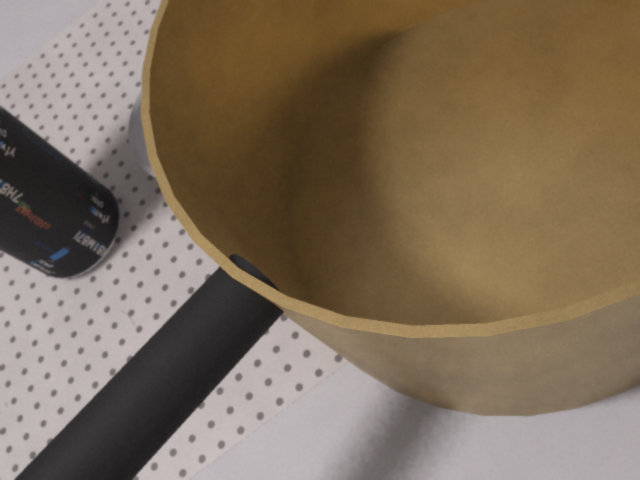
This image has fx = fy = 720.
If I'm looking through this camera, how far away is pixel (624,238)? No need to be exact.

272 millimeters

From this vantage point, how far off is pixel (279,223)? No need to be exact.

316 millimeters

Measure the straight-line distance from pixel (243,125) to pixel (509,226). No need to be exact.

115 millimeters

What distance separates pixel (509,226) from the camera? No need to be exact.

290 millimeters

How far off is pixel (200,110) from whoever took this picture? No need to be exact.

262 millimeters

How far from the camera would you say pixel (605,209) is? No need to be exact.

279 millimeters

